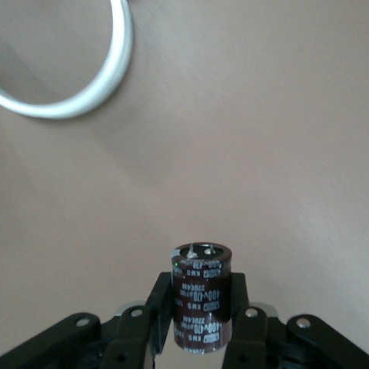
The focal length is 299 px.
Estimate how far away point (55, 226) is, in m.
0.32
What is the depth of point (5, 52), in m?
0.29
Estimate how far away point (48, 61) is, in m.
0.29
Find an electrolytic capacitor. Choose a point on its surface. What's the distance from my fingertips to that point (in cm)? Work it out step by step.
Where the fingertips would meet: at (201, 300), depth: about 16.4 cm
Electrolytic capacitor: at (201, 296), depth: about 13.7 cm
Ahead = object depth - fingertip depth = 13.7 - 16.4 = -2.7 cm
Right of the fingertips: about 0.2 cm
Down from the fingertips: about -1.2 cm
Total distance = sqrt(ahead^2 + right^2 + down^2) = sqrt((-2.7)^2 + 0.2^2 + (-1.2)^2) = 3.0 cm
